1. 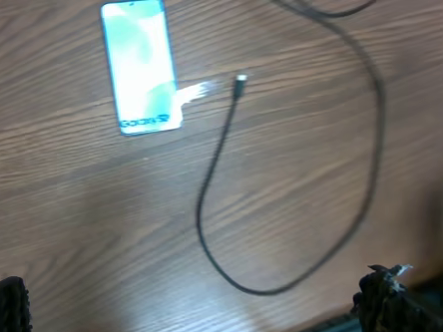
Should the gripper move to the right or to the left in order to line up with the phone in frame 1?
Left
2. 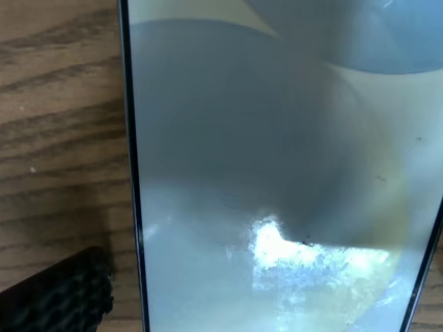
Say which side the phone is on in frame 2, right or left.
Right
